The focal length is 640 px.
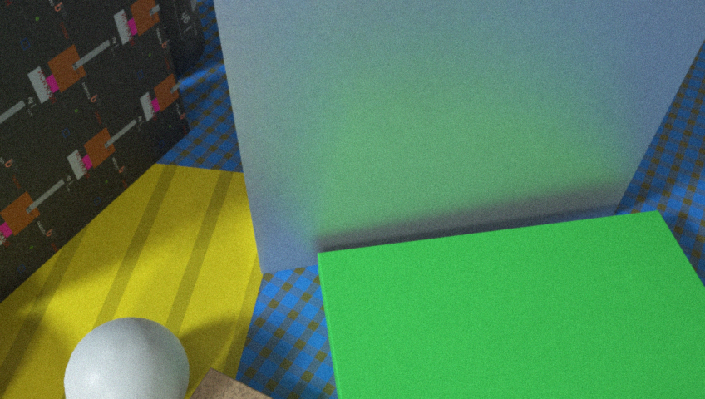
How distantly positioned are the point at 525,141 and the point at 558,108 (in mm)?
25

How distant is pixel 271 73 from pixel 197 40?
0.249m

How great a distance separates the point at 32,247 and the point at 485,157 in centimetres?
26.3

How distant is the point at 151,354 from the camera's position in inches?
11.41

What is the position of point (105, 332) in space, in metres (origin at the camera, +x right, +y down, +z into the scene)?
(-0.115, 0.061, 0.294)

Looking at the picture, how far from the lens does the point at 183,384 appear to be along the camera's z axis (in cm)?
30.2

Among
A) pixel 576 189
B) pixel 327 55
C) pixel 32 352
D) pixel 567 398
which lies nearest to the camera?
pixel 327 55

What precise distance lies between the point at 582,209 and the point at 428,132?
0.140 meters

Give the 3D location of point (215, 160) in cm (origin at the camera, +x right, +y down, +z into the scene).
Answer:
(-9.5, -2.7, 44.0)

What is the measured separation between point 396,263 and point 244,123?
12.6 centimetres

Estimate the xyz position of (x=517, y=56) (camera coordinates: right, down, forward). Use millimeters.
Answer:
(76, -65, 292)

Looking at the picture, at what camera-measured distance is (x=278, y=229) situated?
1.151 ft

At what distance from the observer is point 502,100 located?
1.021 feet

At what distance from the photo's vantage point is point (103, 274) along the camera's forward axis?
378 millimetres

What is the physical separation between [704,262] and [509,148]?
15.6 cm

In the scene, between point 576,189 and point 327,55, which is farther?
point 576,189

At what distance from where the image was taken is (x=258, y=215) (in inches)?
13.33

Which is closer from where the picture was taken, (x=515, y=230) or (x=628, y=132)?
(x=628, y=132)

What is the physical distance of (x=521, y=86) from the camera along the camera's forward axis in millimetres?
307

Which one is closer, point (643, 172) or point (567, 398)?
point (567, 398)

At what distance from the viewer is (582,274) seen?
35.7 centimetres

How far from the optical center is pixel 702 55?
525 mm

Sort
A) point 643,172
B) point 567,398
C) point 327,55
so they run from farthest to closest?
point 643,172 > point 567,398 > point 327,55
